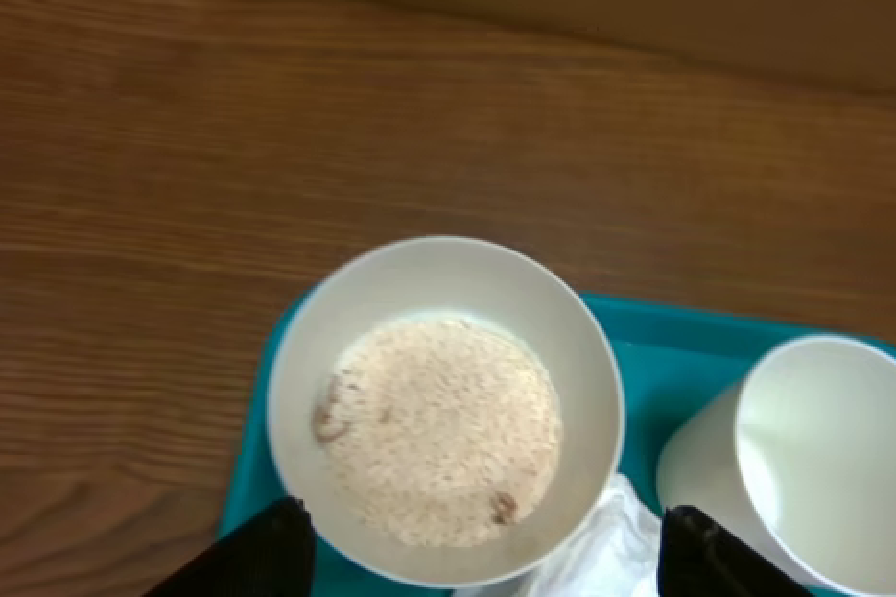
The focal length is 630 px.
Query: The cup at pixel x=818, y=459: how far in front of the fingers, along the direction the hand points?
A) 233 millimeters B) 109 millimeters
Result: B
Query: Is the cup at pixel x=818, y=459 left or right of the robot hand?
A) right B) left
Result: A
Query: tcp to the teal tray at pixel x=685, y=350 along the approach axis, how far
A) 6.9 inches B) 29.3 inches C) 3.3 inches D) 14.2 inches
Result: A
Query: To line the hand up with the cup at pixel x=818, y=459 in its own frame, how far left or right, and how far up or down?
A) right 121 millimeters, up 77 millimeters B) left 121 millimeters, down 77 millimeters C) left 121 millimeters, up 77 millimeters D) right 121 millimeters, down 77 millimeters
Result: D
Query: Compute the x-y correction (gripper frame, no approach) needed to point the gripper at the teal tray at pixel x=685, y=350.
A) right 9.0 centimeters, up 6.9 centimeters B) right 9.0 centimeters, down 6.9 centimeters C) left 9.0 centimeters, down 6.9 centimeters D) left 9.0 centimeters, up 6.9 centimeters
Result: B
